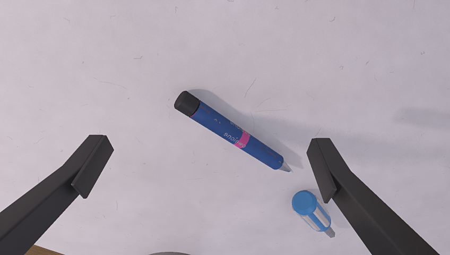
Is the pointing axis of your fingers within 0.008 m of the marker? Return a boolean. False
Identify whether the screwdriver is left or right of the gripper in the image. From what I can see, right.
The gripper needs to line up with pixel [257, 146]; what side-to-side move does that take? 0.031 m right or so.
